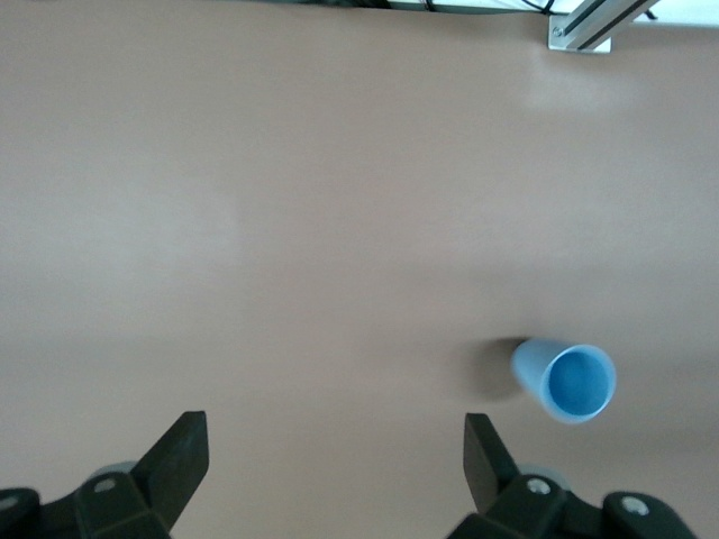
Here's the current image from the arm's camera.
Q1. Which way must you shift to be aligned with the blue cup at (570, 376): left or right?
A1. For the blue cup at (570, 376), it's right.

Q2. Can you tell how far the blue cup at (570, 376) is from the camera?
A2. Close to 50.6 cm.

